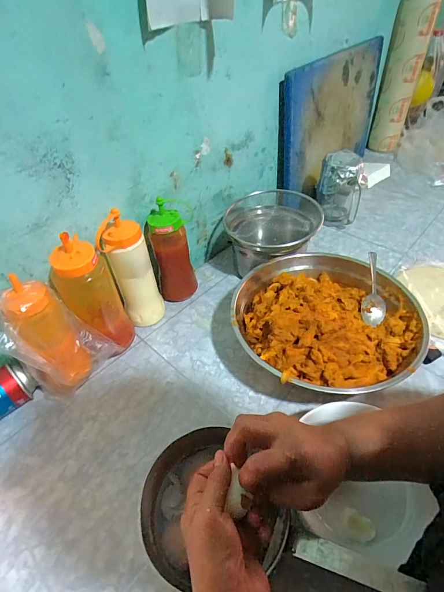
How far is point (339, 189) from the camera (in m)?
0.75
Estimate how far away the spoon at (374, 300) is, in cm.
55.1
